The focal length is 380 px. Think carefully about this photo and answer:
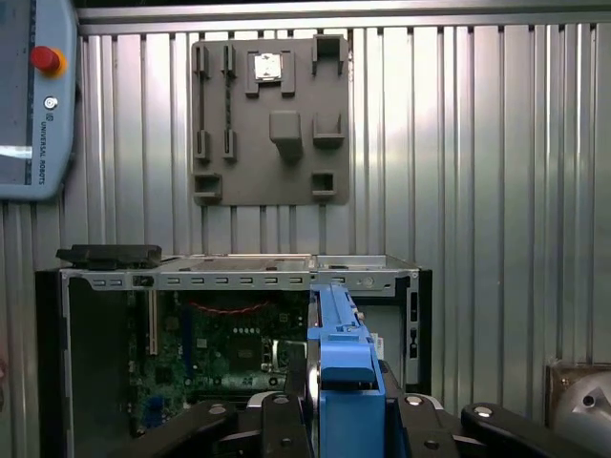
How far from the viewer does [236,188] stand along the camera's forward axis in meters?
0.501

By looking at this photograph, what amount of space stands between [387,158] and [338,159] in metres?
0.066

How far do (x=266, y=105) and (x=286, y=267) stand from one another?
24.3 centimetres

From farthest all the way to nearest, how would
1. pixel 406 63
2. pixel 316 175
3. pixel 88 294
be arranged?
pixel 406 63
pixel 316 175
pixel 88 294

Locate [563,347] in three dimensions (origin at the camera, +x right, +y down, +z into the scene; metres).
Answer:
(0.351, 0.154, 0.507)

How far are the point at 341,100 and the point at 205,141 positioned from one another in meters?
0.184

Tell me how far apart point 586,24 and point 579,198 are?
0.757 ft

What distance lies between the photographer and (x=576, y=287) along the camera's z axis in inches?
19.86

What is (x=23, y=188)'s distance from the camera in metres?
0.480

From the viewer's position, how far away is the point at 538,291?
0.505 m

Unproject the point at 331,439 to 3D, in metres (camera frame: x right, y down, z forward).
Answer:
(0.008, 0.064, 0.116)

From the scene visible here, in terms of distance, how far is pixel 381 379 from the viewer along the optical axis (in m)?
0.125

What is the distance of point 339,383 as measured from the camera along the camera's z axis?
0.396 feet

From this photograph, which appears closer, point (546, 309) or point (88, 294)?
point (88, 294)

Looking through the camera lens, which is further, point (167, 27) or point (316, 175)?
point (167, 27)

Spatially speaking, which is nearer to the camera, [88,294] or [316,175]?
[88,294]

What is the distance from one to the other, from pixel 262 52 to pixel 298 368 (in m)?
0.457

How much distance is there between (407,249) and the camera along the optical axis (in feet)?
1.664

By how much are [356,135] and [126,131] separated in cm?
31.2

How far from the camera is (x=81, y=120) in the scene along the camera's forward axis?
0.511 meters

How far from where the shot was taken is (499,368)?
50.9 centimetres

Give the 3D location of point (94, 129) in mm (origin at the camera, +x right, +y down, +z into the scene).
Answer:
(-288, -144, 511)

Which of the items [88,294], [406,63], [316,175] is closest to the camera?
[88,294]
